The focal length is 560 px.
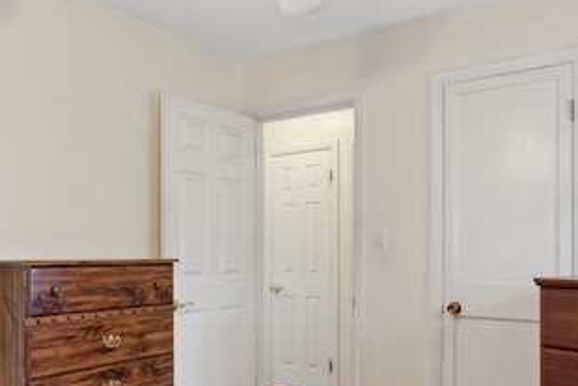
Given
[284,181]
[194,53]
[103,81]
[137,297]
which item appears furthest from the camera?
[284,181]

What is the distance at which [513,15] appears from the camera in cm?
273

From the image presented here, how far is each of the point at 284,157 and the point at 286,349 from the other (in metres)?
1.58

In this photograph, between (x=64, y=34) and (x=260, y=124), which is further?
(x=260, y=124)

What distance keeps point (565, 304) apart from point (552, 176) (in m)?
0.74

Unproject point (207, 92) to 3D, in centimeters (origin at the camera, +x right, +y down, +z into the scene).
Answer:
(-49, -59, 346)

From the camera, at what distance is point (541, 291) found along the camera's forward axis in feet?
6.81

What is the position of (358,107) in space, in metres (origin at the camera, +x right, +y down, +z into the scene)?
(0.38, -0.45, 3.14)

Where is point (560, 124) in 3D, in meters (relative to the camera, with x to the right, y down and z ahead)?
(1.21, -0.30, 2.55)

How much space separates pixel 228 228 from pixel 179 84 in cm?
86

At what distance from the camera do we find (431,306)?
2.77 metres

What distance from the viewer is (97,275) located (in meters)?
2.17

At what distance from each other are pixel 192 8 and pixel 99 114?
71 centimetres

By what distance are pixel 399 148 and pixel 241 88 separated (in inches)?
48.8

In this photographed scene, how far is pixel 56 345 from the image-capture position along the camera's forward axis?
6.54 feet

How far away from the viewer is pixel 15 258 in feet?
7.82

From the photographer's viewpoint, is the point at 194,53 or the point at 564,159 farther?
the point at 194,53

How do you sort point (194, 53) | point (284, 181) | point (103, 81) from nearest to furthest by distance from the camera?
1. point (103, 81)
2. point (194, 53)
3. point (284, 181)

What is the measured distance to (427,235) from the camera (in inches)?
111

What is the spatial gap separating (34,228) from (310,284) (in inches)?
94.1

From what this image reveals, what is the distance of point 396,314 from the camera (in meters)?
2.89

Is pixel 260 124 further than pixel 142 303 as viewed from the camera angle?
Yes

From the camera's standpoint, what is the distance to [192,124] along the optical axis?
3.17m
